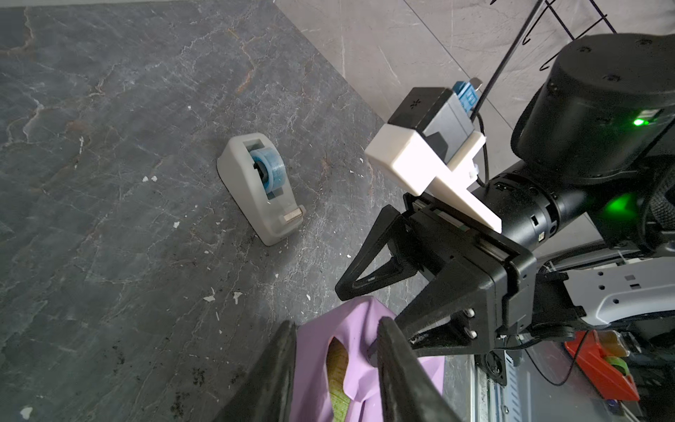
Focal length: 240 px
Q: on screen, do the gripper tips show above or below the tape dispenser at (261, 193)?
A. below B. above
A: A.
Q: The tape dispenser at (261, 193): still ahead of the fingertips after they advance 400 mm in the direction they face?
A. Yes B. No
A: B.
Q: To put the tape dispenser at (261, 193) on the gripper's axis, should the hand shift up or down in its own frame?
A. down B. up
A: A.
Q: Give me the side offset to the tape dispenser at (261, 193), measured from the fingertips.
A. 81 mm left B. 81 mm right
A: A.
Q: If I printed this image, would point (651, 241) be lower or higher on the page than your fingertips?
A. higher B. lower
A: A.
